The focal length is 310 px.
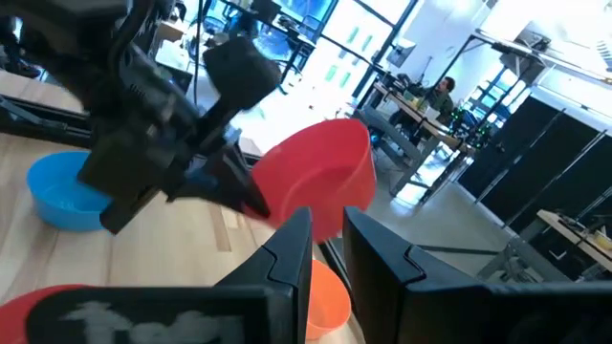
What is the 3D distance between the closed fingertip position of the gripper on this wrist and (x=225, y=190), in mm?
163

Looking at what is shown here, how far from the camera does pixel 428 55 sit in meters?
4.489

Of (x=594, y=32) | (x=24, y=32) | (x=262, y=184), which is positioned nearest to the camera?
(x=24, y=32)

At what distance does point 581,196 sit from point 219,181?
487.3cm

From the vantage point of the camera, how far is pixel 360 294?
0.290 feet

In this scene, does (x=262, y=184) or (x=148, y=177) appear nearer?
(x=148, y=177)

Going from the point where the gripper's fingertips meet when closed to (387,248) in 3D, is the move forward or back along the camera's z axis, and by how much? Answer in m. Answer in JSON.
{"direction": "back", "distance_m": 0.035}

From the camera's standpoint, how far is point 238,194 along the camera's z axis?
25.7cm

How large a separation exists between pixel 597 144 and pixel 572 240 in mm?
2311

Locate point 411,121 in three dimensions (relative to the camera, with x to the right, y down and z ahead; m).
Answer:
(1.213, -0.552, 3.543)

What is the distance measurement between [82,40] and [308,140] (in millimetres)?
192

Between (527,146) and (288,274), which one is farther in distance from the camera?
(527,146)

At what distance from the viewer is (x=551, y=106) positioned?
4.040 meters

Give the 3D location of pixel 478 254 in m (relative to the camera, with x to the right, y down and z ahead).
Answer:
(1.834, 0.893, 3.271)

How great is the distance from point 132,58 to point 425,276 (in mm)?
233

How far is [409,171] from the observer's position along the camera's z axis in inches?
134.42

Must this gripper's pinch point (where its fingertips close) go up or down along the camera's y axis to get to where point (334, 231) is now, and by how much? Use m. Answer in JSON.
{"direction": "down", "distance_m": 0.030}

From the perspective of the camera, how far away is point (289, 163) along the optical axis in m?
0.304

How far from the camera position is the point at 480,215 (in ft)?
14.666

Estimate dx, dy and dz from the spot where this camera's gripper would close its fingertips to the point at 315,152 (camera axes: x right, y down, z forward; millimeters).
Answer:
(-1, -36, 198)

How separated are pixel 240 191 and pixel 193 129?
0.202ft

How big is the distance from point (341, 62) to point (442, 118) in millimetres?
1749

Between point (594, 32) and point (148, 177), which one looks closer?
point (148, 177)

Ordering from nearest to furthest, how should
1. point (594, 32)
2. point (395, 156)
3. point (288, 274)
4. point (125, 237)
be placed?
point (288, 274) → point (125, 237) → point (395, 156) → point (594, 32)

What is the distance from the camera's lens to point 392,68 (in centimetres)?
444.3

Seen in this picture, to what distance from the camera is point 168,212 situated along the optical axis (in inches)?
19.04

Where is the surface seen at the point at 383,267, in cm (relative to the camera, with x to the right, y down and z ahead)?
(1.8, 2.2, 7.1)
